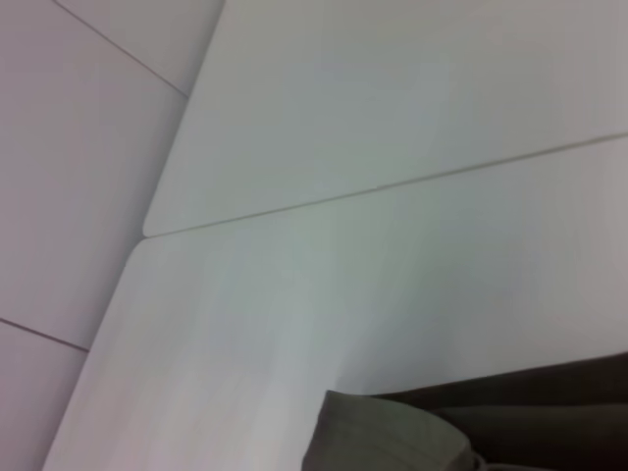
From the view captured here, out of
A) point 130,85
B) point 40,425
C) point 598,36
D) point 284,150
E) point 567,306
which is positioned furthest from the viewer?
point 130,85

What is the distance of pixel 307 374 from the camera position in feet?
1.468

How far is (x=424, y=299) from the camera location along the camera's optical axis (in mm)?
400

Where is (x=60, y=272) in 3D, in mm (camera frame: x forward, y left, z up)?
(745, 323, -43)

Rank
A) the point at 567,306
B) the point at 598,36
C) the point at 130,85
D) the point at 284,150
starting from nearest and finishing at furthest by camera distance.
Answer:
the point at 567,306, the point at 598,36, the point at 284,150, the point at 130,85

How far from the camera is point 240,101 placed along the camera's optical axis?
74.2 cm

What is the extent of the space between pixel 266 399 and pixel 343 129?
0.253 metres

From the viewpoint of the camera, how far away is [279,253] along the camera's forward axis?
544mm

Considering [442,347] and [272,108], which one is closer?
[442,347]

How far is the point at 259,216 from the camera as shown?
597 mm

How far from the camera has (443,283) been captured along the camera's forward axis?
0.396 metres

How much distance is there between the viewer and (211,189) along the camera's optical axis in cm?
69.7

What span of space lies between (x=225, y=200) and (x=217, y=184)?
38 millimetres

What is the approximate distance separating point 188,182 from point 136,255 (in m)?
0.118

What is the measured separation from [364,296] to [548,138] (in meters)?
0.166

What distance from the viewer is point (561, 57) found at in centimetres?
41.0

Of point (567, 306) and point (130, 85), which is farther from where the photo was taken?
point (130, 85)

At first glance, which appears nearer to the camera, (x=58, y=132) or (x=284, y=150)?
(x=284, y=150)

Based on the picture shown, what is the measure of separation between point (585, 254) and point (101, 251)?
0.624m

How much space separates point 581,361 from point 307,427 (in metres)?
0.196

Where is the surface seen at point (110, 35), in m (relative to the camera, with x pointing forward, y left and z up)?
(0.812, 0.283, 0.274)

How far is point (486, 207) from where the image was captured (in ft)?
1.305

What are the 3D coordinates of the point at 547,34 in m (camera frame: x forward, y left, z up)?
(0.428, -0.162, 0.145)
